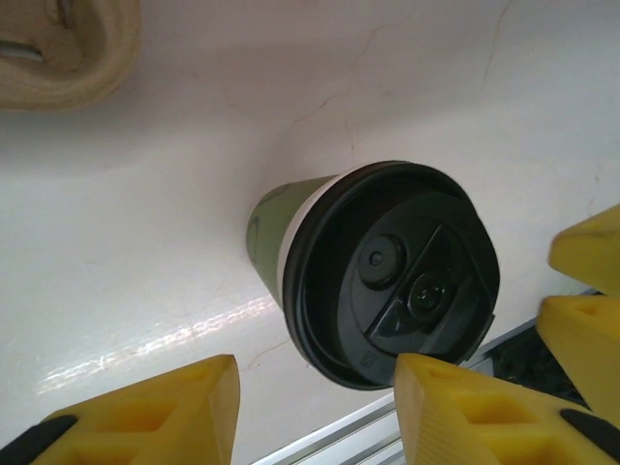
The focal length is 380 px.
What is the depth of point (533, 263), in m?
0.349
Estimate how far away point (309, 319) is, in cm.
12.5
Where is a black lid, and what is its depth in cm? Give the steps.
Pixel: (392, 270)
Endpoints: (283, 308), (489, 238)
Size in pixels = √((489 - 283)² + (308 - 238)²) = 218 px
Real size ≈ 7.9 cm
Depth = focal length × real size / size in pixels = 380 × 7.9 / 218 = 13.8 cm
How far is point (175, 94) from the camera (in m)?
0.208
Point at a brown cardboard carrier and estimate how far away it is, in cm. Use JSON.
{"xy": [68, 50], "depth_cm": 18.0}
